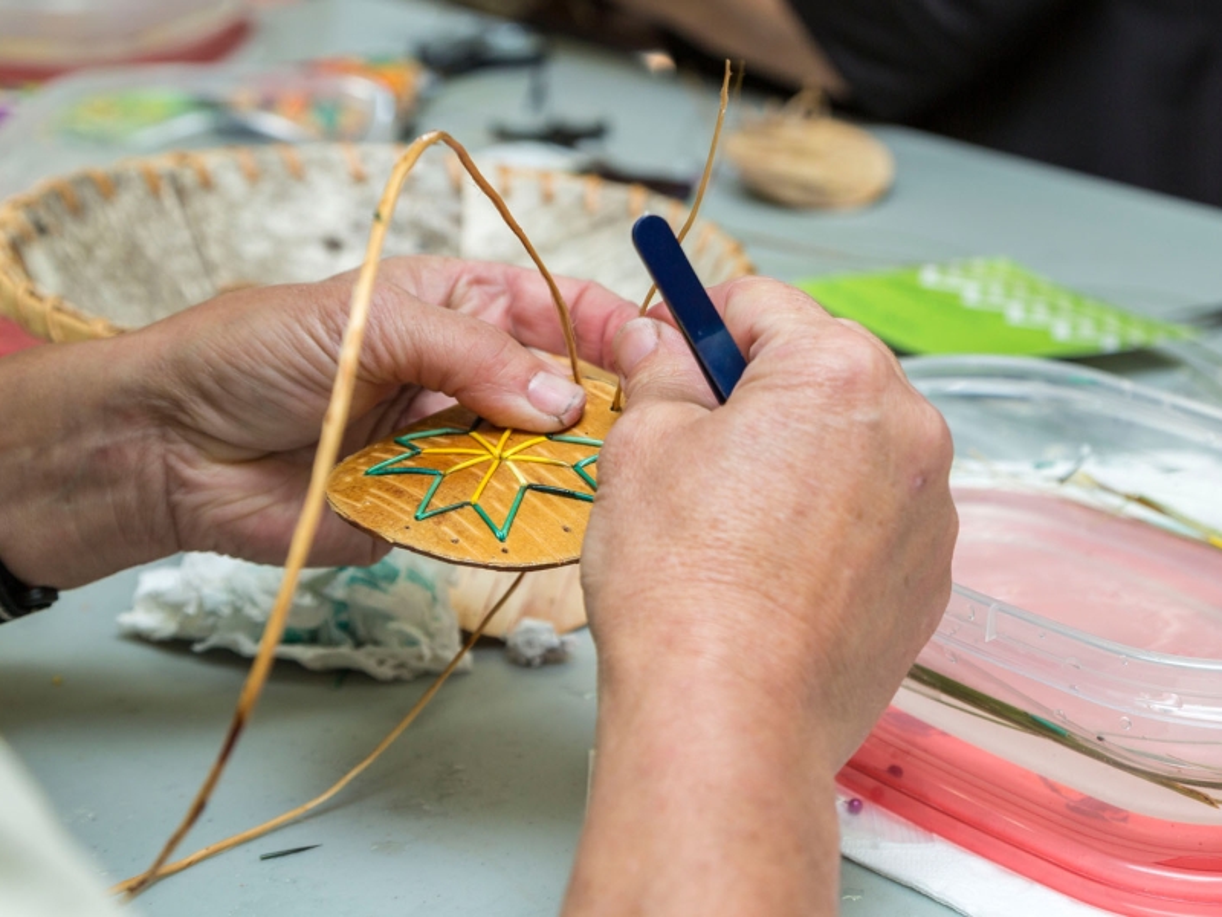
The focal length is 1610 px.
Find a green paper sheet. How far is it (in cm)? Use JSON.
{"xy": [984, 311], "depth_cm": 76.9}
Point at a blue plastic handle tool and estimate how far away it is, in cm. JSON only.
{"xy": [689, 304], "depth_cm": 43.2}
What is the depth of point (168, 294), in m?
0.75
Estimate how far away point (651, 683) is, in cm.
38.3
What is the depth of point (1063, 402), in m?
0.65
